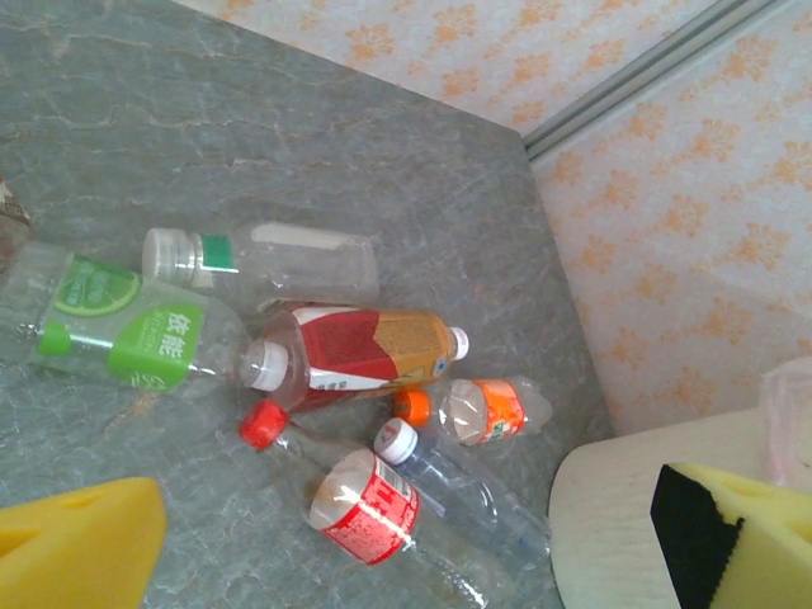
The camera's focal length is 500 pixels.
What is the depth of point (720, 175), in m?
0.604
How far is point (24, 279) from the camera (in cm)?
24.4
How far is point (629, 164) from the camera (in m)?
0.687
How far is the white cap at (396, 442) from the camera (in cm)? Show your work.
Physical span ≈ 3.1 cm
Edge pixels: (381, 427), (409, 455)
Apparent span = √((409 − 381)² + (455 − 427)²) = 40 px
Distance from the camera = focal length × physical span ÷ apparent span = 500 × 3.1 ÷ 40 = 38.8 cm
